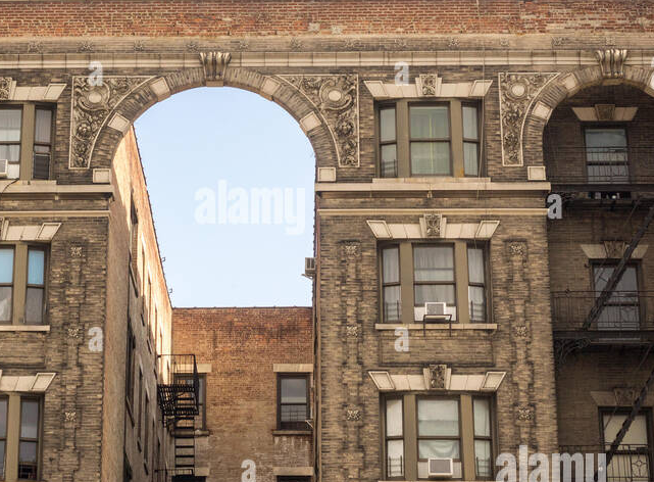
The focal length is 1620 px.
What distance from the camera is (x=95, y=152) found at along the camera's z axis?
39.0 m

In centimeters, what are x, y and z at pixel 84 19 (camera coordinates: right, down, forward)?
(-604, -550, 4015)

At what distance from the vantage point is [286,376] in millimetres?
59423

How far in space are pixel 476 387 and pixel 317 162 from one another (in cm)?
660

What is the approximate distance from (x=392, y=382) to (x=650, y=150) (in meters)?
9.34

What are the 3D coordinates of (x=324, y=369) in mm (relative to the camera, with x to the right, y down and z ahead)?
(-49, 2977, 37672)

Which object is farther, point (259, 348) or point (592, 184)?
point (259, 348)

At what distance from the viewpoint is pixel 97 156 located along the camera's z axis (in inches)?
1535

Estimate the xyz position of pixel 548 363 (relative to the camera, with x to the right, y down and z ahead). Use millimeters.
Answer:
(5131, 2831, 37857)

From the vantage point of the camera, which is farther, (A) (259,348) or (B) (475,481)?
(A) (259,348)

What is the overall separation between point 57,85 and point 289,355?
22.4 meters

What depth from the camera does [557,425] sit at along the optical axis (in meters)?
38.3

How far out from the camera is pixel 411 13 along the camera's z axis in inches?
1592

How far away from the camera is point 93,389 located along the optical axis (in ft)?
122

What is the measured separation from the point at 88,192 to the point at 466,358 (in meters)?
9.77

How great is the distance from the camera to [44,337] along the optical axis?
37461mm

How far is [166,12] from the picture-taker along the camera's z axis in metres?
40.3

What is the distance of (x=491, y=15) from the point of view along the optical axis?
40.5 meters

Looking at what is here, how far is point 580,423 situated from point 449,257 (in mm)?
5069

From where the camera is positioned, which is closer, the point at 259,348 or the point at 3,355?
the point at 3,355

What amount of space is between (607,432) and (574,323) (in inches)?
107
